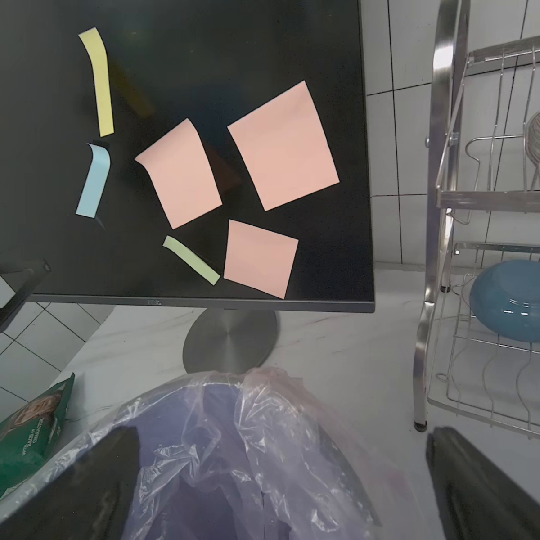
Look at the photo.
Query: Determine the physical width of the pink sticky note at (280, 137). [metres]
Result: 0.076m
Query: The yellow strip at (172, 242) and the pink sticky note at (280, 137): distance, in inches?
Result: 7.2in
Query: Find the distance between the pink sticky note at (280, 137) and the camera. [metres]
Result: 0.262m
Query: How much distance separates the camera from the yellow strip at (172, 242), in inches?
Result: 14.4in
